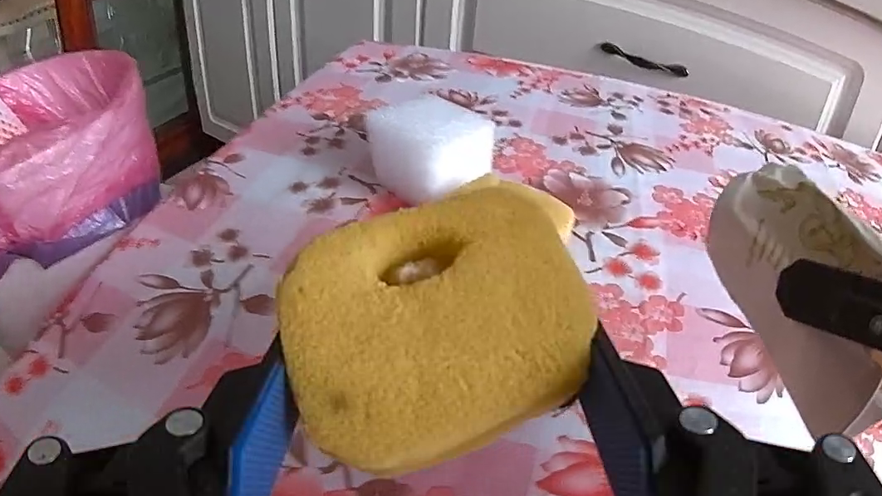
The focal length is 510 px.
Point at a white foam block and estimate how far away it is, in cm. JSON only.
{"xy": [433, 146], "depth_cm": 30.8}
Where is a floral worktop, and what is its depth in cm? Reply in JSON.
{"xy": [693, 180], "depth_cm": 38.8}
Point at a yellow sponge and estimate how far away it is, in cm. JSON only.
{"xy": [435, 338], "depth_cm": 9.6}
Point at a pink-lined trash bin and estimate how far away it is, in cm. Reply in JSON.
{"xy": [28, 164], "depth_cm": 23.0}
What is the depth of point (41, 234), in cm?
24.8
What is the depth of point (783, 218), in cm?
13.8
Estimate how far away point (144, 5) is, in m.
1.221
